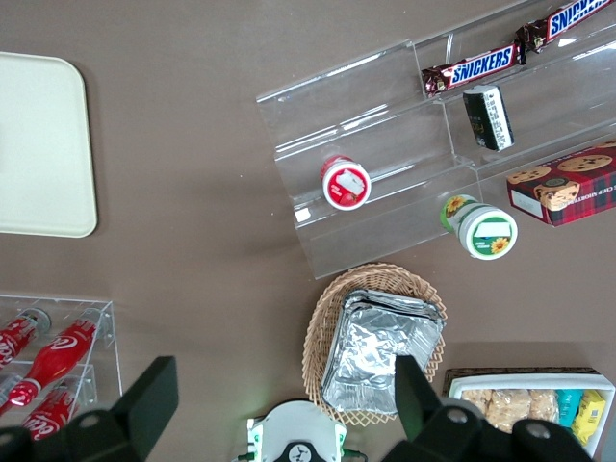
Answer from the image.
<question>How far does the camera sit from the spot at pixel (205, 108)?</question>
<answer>54 cm</answer>
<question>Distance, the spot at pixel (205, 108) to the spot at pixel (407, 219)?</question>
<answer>32 cm</answer>
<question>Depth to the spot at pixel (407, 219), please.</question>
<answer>51 cm</answer>
